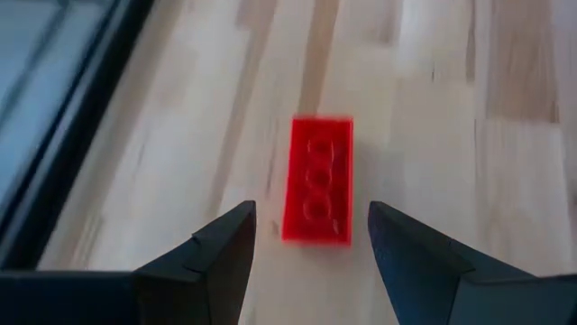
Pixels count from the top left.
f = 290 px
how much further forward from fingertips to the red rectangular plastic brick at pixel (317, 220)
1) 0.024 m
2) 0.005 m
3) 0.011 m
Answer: 1
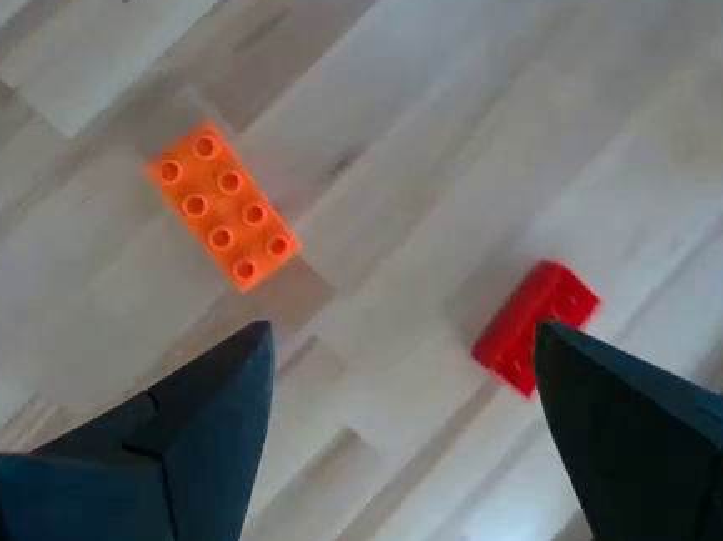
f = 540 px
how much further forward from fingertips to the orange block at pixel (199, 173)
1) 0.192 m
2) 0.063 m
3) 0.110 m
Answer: 3
